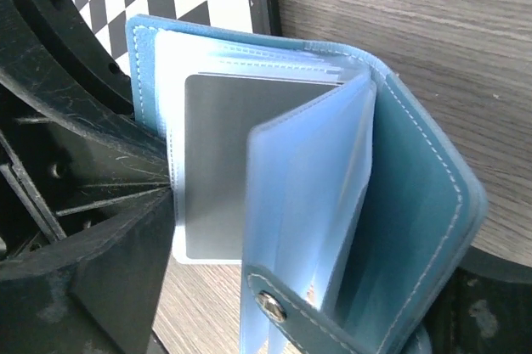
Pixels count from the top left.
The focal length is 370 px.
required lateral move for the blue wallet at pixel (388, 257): right
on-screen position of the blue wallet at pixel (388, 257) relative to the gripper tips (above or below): below
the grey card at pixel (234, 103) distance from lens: 11.3 cm
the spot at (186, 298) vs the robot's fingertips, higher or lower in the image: lower
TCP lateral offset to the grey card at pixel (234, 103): left: 0.9 cm
